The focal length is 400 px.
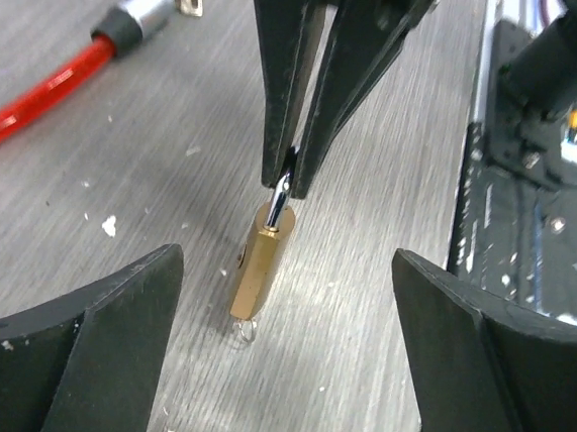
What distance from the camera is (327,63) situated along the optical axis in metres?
0.116

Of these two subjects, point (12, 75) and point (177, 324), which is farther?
point (12, 75)

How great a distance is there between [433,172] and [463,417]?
226 millimetres

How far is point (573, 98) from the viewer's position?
31.7 cm

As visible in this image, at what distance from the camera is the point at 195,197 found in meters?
0.225

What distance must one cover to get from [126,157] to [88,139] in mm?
23

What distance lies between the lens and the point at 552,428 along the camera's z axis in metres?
0.062

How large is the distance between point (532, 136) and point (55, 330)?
36.0 cm

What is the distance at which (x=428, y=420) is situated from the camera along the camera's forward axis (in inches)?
4.28

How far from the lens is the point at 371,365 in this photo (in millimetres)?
214

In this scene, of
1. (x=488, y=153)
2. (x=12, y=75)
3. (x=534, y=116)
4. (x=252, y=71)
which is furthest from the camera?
(x=534, y=116)

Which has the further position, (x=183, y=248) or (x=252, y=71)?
(x=252, y=71)

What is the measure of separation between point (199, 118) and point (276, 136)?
4.97 inches

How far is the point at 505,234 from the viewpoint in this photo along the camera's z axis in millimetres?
283

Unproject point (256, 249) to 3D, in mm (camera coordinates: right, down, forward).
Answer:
(-13, 13, 154)

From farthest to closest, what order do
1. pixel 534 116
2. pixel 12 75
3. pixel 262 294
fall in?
1. pixel 534 116
2. pixel 12 75
3. pixel 262 294

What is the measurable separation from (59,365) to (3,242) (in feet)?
0.491

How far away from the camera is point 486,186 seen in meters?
0.299

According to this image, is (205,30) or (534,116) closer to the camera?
(205,30)

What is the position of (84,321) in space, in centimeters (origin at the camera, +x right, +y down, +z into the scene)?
(-4.1, 2.1, 7.9)

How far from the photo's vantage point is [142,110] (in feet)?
0.783

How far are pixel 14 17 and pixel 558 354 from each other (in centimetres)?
31.0

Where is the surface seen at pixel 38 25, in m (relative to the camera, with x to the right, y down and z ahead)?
(-0.155, -0.118, 0.242)
